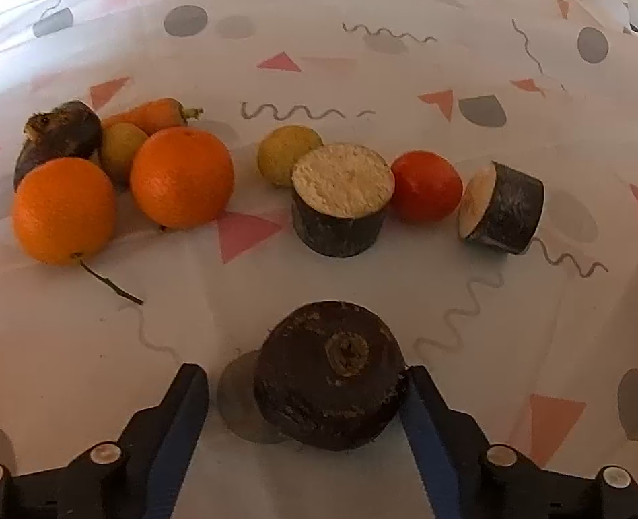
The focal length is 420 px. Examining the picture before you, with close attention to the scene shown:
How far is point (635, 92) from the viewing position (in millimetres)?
250

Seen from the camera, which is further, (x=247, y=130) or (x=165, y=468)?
(x=247, y=130)

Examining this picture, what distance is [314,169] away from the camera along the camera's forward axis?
142 millimetres

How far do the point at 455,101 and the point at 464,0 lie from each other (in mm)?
156

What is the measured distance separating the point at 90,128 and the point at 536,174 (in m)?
0.208

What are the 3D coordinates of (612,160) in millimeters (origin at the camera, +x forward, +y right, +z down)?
(205, 183, -62)

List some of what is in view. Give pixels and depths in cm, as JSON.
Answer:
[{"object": "red tomato", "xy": [424, 187], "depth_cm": 14.8}, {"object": "carrot", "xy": [151, 112], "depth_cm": 16.5}]

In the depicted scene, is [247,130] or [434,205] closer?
[434,205]

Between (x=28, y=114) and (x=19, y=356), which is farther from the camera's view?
(x=28, y=114)

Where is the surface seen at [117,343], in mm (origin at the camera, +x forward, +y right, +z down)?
(124, -67, 28)

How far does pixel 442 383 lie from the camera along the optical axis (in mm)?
127

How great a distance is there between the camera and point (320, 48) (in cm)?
23.5

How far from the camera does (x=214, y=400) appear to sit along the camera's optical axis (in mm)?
117

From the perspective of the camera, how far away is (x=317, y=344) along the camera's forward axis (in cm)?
10.8

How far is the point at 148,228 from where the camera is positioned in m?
0.150

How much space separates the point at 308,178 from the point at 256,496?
0.336ft

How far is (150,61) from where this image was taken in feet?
0.714

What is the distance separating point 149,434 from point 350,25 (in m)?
0.276
